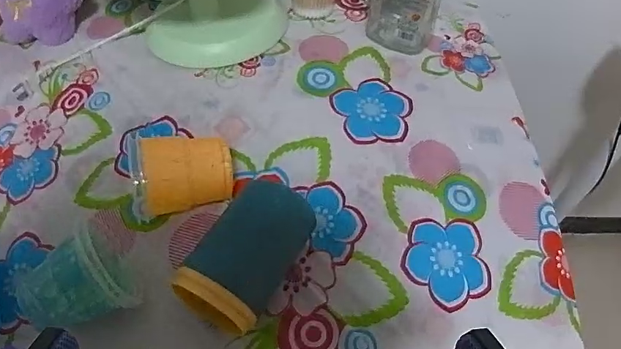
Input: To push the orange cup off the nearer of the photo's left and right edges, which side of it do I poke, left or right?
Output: Right
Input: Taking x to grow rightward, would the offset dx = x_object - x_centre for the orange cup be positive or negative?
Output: Negative
